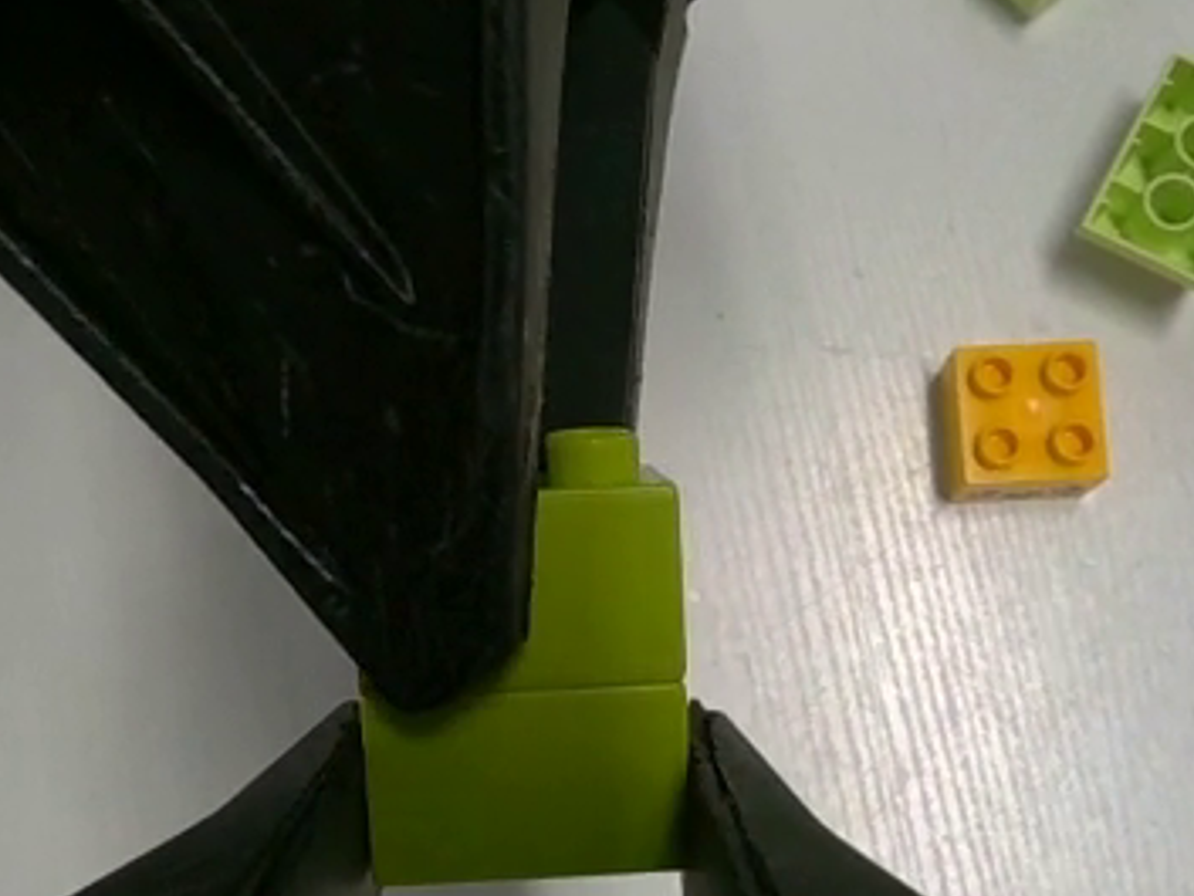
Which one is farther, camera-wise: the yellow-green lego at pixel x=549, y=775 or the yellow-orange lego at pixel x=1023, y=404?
The yellow-orange lego

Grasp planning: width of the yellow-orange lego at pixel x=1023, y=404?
Approx. 3.4 cm

